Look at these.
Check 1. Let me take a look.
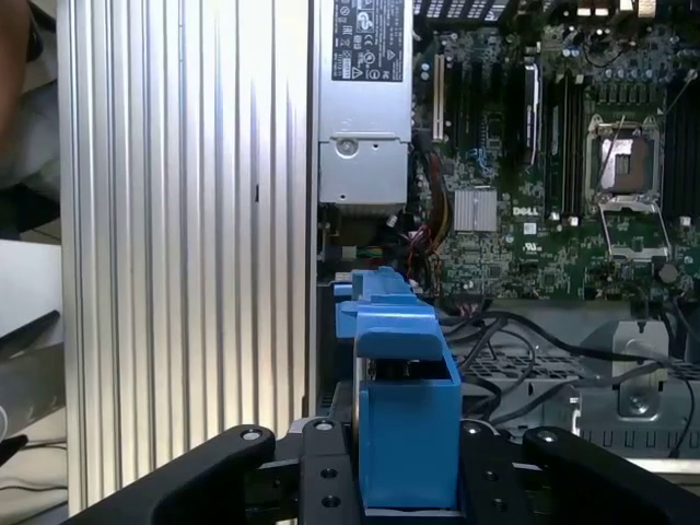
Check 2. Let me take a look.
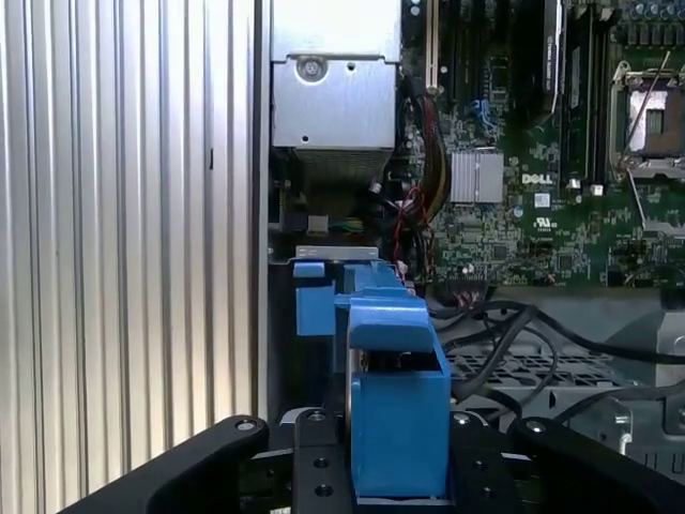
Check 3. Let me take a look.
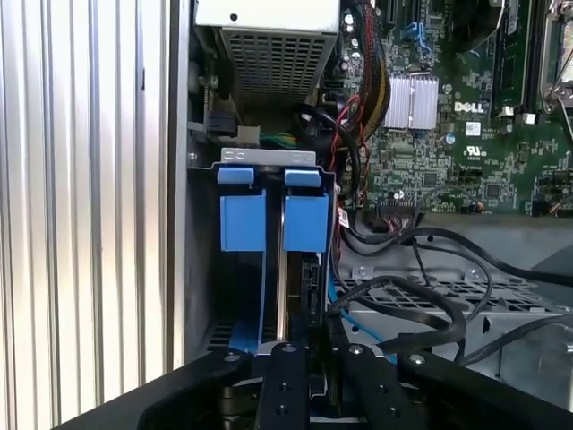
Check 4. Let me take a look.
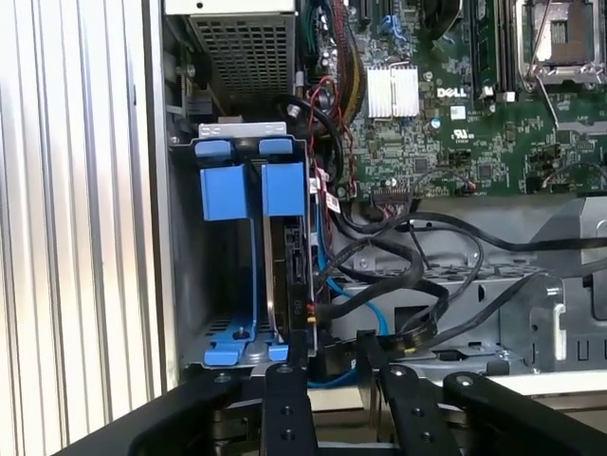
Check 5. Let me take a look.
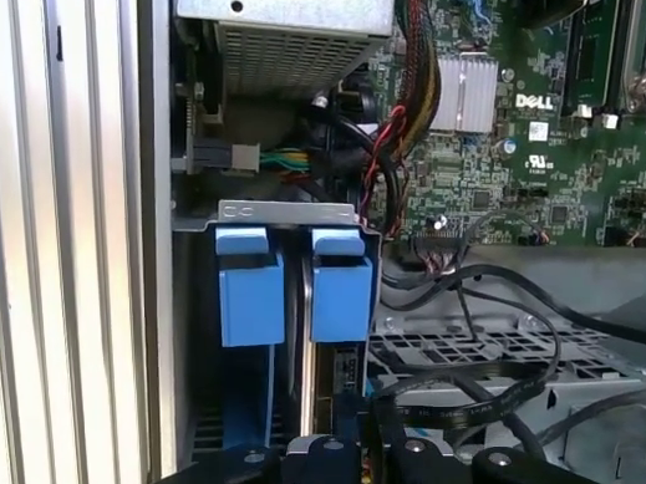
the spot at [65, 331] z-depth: 299 millimetres.
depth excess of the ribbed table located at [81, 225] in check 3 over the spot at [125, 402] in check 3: 236 millimetres.
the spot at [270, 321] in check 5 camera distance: 164 millimetres.
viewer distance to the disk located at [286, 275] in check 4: 197 millimetres.
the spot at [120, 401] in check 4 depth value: 339 millimetres.
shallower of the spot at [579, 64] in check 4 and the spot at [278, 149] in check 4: The spot at [278, 149] in check 4.
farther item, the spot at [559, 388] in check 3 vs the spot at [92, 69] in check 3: The spot at [92, 69] in check 3.
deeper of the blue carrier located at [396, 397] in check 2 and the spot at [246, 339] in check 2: The spot at [246, 339] in check 2.
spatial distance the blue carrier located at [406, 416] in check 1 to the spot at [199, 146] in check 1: 444 millimetres.
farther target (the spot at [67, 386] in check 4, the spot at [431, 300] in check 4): The spot at [67, 386] in check 4.
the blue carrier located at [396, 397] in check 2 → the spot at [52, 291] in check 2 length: 388 millimetres.
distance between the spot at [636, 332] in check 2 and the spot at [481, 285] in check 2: 116 millimetres.
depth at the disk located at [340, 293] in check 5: 166 millimetres.
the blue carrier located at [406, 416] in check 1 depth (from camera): 95 millimetres.
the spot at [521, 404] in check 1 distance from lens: 379 millimetres.
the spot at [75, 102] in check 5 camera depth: 285 millimetres.
